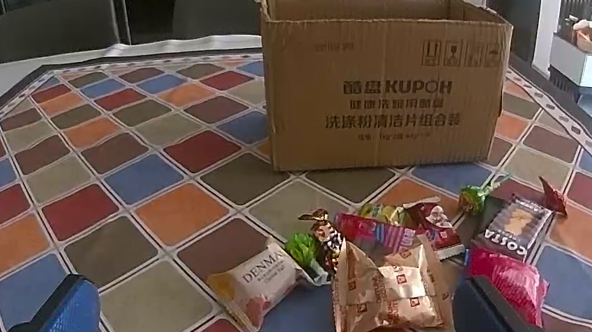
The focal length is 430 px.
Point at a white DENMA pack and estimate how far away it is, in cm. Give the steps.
Pixel: (260, 285)
Endpoints: (227, 309), (286, 253)
Span in the image = sqrt((286 - 227)^2 + (309 - 253)^2) = 81 px
True span: about 5.5 cm
Depth = focal length * true span / span in the image = 430 * 5.5 / 81 = 29.2 cm
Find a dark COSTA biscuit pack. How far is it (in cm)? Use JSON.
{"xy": [514, 227], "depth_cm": 30.2}
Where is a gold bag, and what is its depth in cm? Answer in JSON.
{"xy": [386, 291], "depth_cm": 24.3}
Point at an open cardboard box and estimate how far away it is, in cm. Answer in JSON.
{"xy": [383, 83], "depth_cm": 36.4}
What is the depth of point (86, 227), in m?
0.359
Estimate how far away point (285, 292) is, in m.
0.276
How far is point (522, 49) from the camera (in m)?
2.910
